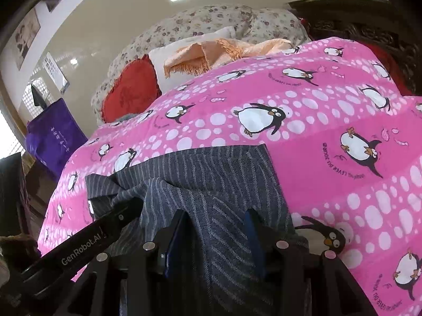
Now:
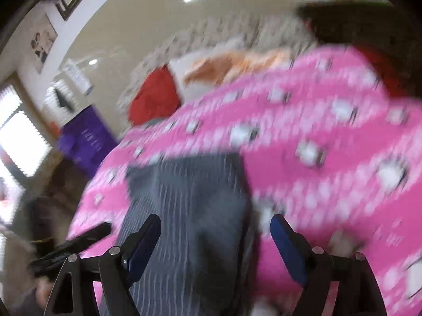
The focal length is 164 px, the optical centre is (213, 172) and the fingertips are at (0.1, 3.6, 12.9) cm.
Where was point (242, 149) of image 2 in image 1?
[265, 137]
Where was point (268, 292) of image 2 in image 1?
out of view
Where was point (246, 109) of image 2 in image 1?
[256, 87]
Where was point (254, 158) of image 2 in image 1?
[284, 149]
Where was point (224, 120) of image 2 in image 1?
[223, 101]
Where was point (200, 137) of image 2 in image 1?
[190, 125]
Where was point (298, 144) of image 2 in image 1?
[342, 130]
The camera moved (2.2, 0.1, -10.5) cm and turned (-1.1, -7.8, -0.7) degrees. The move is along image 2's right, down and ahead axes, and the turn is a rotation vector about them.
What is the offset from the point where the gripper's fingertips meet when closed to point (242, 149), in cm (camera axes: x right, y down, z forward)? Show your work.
In image 1: (265, 137)
Lens distortion: small
With the camera's turn undone = (265, 137) rotated by (1.1, 7.8, 0.7) degrees = (292, 132)
Parallax in x = 292 - 242 = 50 px
Pixels from centre = 292 - 213 = 79 px
Depth = (focal length × move right - pixels from centre × move ahead) / parallax = (164 × 2.2 - 79 × (-10.5)) / 50 = (360.8 - (-829.5)) / 50 = 1190.3 / 50 = 23.8 cm
Right of the camera ≈ 4.4 cm
Down from the camera ≈ -3.4 cm
From the fingertips = (right, down, depth) - fingertips = (4.4, -3.4, 23.8) - (0.1, 3.6, 12.9) = (4.3, -7.0, 10.9) cm
Between the fingers? no
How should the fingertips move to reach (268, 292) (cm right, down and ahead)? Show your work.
In image 1: out of view, so can't triangulate
Depth by eye ≈ 13.2 cm
Right of the camera ≈ 5.9 cm
Down from the camera ≈ 12.7 cm
From the fingertips = (right, down, depth) - fingertips = (5.9, 12.7, 13.2) - (0.1, 3.6, 12.9) = (5.8, 9.1, 0.3) cm
Between the fingers? no
